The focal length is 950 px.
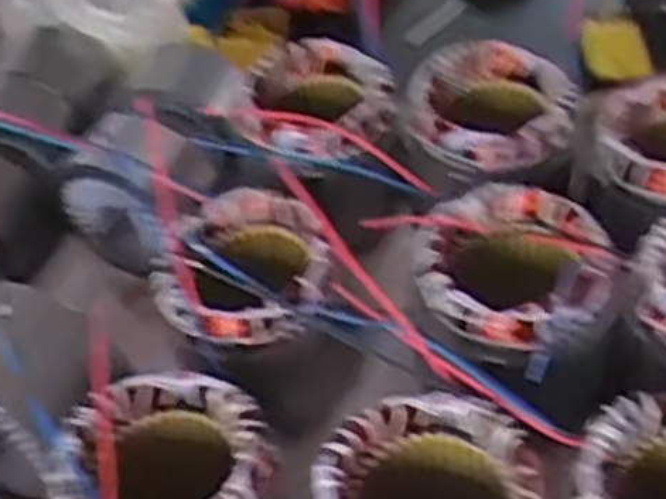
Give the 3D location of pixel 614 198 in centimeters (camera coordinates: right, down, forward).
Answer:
(23.9, -4.3, 81.8)

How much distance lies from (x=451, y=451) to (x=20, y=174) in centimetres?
49.2

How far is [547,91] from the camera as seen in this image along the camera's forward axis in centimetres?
88.9

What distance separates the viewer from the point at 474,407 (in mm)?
617

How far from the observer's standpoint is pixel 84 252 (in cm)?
95.7

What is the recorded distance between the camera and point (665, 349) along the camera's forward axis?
2.216 ft

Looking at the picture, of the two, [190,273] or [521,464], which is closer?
[521,464]

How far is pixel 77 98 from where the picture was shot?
1008 millimetres

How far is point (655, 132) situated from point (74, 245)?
22.65 inches

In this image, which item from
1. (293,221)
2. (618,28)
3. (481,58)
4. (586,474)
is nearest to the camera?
(586,474)

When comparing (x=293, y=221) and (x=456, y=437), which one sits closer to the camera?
(x=456, y=437)

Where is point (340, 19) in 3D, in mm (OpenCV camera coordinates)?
(9, -307, 1262)

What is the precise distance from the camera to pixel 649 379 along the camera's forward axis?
0.709 m

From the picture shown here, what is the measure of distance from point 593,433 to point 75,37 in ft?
2.233

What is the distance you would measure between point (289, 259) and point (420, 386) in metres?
0.176

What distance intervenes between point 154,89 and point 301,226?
0.815 ft

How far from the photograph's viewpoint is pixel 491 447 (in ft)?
2.024

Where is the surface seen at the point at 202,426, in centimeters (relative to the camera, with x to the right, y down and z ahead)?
(-9.2, 12.4, 66.7)

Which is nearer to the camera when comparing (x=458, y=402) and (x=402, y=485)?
(x=458, y=402)

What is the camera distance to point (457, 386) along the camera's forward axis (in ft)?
2.101

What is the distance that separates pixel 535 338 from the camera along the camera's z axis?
685mm

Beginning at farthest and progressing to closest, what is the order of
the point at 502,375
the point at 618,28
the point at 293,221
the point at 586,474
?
1. the point at 618,28
2. the point at 293,221
3. the point at 502,375
4. the point at 586,474

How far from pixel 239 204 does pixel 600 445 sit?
347 mm
